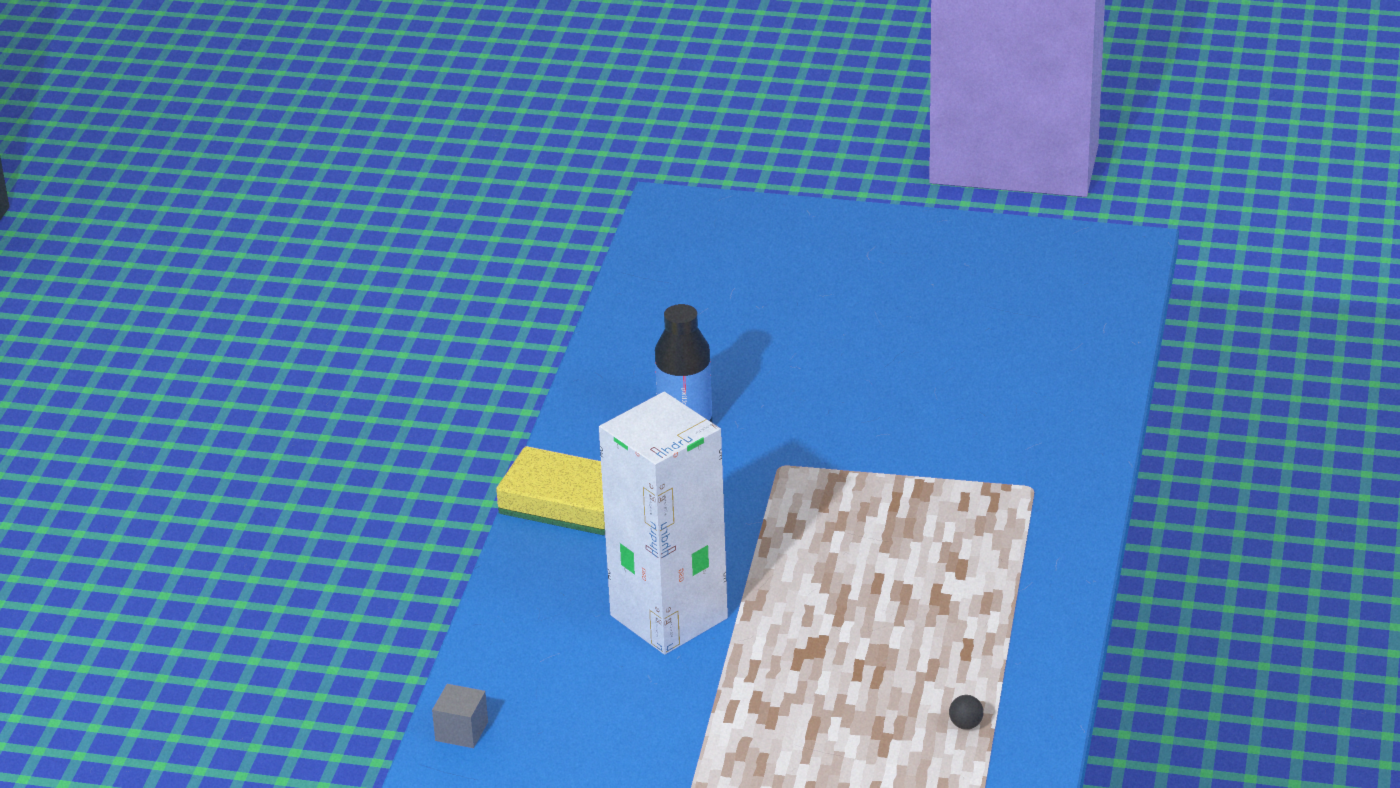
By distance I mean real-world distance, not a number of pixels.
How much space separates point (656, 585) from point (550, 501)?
0.20 m

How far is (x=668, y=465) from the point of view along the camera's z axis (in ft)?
8.89

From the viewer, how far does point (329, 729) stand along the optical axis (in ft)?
12.07

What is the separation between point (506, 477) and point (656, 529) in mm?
273

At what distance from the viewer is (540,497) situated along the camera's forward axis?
294.9 centimetres

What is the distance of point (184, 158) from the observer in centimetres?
464.8

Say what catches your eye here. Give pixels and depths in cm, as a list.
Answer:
- ball (966, 712): 270.8 cm
- bottle (684, 360): 300.1 cm

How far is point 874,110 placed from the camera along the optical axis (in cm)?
469.3

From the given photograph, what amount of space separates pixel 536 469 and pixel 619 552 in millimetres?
206

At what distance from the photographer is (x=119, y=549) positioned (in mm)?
3947

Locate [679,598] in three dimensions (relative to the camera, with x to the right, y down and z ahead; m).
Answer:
(-0.017, 0.170, 2.794)

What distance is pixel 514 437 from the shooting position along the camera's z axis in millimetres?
4101

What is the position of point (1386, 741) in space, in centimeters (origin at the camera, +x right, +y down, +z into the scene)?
(73.6, 37.3, 360.9)

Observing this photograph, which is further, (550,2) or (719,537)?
(550,2)

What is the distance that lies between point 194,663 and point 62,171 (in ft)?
3.59

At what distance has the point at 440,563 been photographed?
3907 millimetres

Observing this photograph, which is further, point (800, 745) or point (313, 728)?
point (313, 728)

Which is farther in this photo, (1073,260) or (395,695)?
(395,695)
